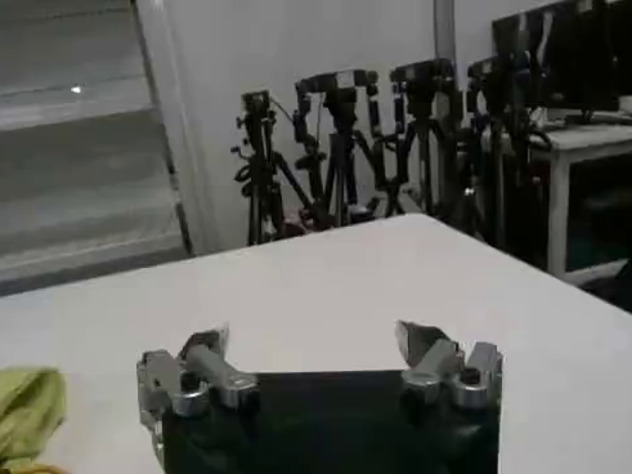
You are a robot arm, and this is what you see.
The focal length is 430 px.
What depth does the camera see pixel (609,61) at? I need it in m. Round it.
1.3 m.
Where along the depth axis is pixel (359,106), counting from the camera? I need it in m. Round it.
1.6 m.
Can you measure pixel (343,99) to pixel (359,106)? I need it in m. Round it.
0.3 m.
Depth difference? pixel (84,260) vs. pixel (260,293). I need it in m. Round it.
0.5 m.
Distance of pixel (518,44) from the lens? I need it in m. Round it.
1.6 m.
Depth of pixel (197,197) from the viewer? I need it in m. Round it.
1.5 m.
